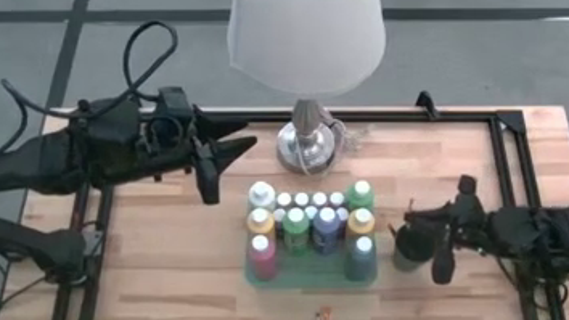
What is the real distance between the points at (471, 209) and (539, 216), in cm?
9.4
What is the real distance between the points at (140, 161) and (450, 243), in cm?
50.8
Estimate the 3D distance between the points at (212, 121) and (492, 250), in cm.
48.2
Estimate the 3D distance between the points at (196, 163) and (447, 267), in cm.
42.8
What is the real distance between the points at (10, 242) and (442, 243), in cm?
70.1
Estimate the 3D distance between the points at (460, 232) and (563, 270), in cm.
26.0
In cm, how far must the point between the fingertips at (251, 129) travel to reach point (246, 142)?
3.1
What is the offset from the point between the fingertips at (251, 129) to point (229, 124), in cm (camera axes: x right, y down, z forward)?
-3.2, -0.7, 0.3
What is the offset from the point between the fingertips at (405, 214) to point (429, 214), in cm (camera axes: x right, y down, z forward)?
3.6, -0.1, -2.5
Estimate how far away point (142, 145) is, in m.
0.647
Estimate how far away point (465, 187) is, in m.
0.866
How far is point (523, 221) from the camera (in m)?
0.735
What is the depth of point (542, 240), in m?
0.769
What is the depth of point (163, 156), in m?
0.653
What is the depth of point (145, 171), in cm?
65.4
